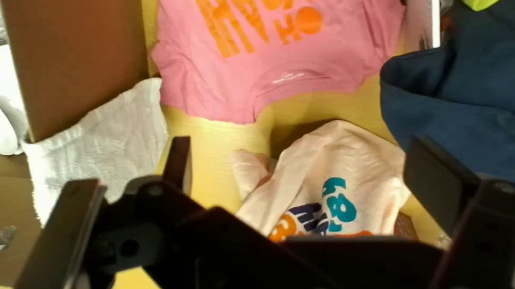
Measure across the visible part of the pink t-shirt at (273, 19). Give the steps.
Actual size ~ 31.3 cm
Endpoints: (158, 19), (401, 19)
Size in the image = 401 - 158 = 243 px
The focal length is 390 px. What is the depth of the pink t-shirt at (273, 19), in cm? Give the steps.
Distance from the camera = focal length * actual size / size in the image = 390 * 31.3 / 243 = 50.2 cm
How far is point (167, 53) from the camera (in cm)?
56.1
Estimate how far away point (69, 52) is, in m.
0.373
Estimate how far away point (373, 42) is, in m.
0.507
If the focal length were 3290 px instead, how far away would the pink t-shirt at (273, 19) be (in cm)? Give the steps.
Distance from the camera = focal length * actual size / size in the image = 3290 * 31.3 / 243 = 423.8 cm
